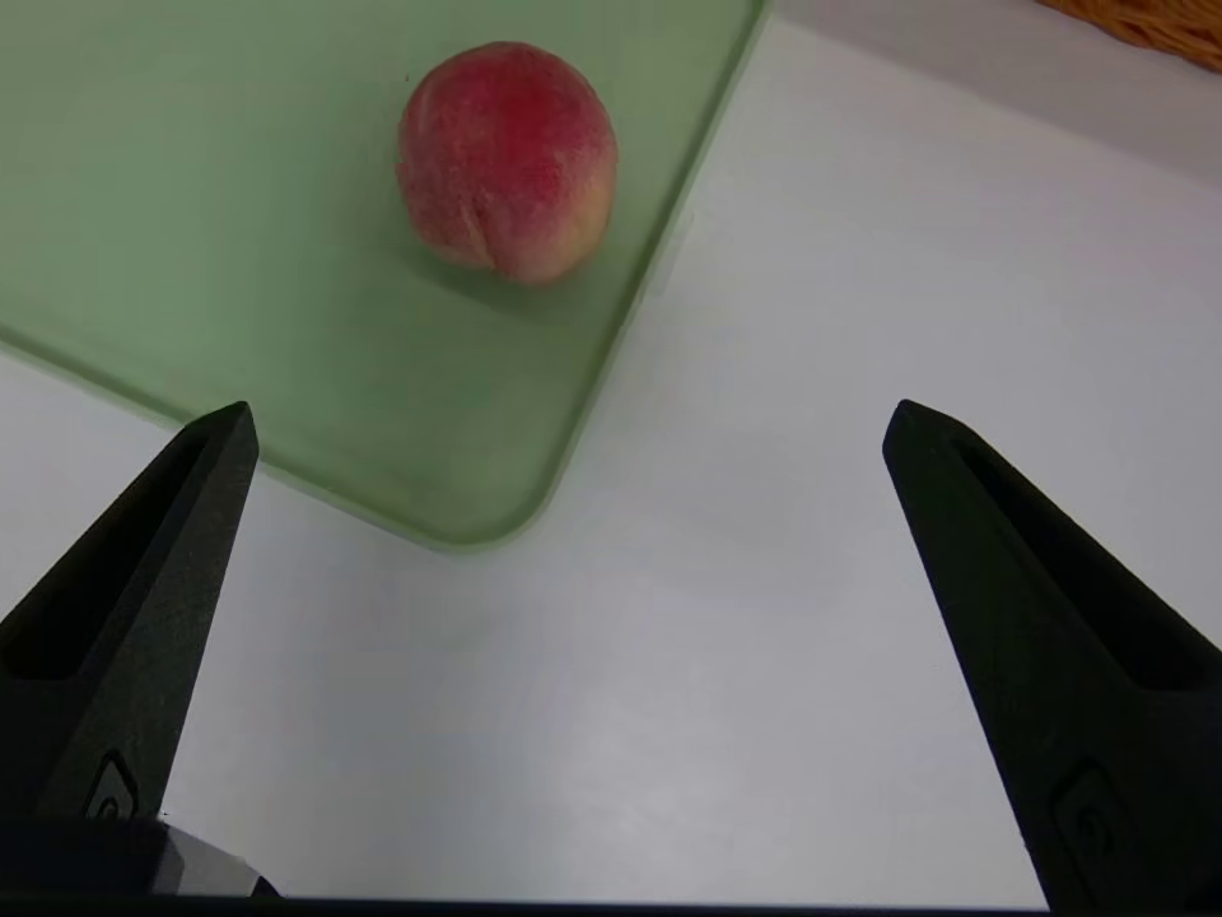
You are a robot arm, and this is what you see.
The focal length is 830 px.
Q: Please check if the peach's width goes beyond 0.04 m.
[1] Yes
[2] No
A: 1
